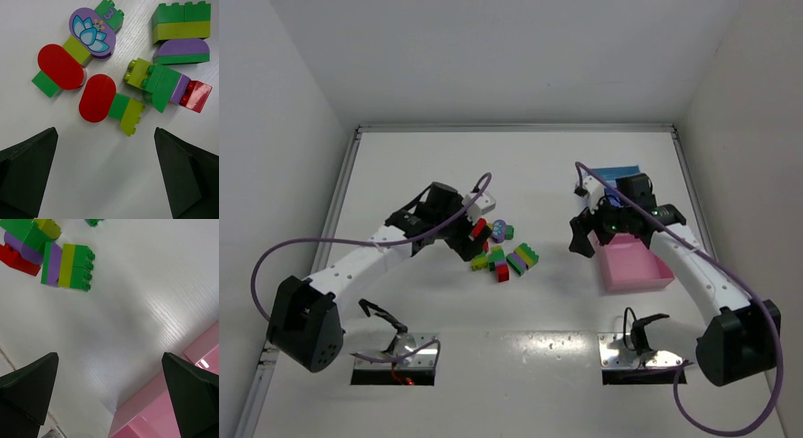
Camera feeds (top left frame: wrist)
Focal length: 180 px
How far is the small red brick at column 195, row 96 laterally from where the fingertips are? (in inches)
3.9 inches to the right.
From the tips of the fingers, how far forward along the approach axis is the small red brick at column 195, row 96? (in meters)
Roughly 0.054 meters.
